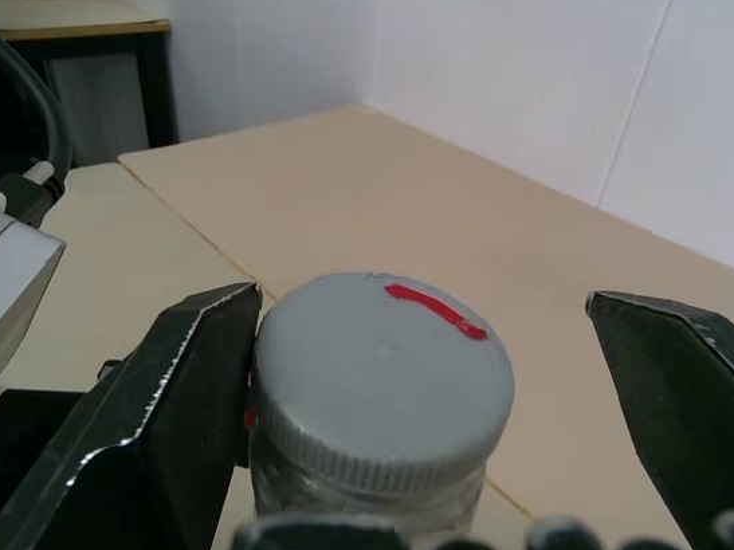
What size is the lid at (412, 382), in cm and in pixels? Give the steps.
Physical size ≈ 4.0 cm
Edges: (255, 382), (513, 382)
Size in pixels = 513 − 255 = 258 px
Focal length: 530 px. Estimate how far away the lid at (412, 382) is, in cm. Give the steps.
Distance from the camera = focal length × physical size / size in pixels = 530 × 4.0 / 258 = 8.2 cm
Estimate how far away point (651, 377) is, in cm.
8.0
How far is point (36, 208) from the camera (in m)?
0.107
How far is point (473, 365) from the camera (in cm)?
8.4
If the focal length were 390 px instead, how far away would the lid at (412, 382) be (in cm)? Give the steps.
Distance from the camera = focal length × physical size / size in pixels = 390 × 4.0 / 258 = 6.0 cm
